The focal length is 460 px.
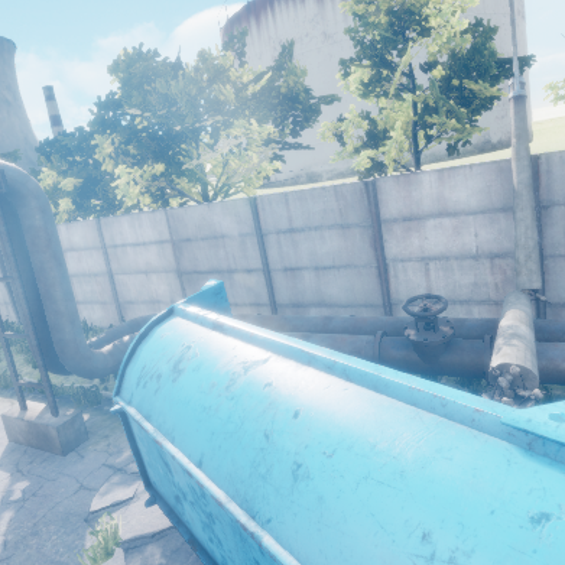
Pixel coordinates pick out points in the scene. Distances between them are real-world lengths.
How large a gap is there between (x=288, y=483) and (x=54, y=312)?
6736 mm

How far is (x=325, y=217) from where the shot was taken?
10586 millimetres

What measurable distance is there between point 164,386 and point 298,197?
6.76 meters

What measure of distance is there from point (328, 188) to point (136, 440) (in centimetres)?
674

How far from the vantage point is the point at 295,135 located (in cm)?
1535

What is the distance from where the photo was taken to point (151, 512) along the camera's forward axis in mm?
6496

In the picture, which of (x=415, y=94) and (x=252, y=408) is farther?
(x=415, y=94)

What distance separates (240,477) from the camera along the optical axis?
3596 mm

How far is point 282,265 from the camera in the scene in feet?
37.8

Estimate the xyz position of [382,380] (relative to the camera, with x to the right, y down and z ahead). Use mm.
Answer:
(698, 696, 3458)

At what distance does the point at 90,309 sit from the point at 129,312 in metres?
1.86

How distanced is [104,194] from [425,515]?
20.0 meters

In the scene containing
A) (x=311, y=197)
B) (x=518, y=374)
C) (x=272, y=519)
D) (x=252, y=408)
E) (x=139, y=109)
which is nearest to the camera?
(x=272, y=519)

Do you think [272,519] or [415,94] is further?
[415,94]

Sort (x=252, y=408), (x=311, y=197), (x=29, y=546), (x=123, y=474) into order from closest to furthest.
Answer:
1. (x=252, y=408)
2. (x=29, y=546)
3. (x=123, y=474)
4. (x=311, y=197)

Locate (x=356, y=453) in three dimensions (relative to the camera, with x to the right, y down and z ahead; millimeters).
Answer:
(454, 1081, 3083)

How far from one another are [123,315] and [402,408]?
12994 millimetres

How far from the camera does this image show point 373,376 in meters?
3.52

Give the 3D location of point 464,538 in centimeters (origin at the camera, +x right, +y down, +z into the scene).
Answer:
(87, 124, 243)

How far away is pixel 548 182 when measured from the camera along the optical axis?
28.6 ft

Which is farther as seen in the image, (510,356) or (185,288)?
(185,288)

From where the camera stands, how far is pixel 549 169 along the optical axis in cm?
865

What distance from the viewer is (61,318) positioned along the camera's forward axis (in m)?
8.40
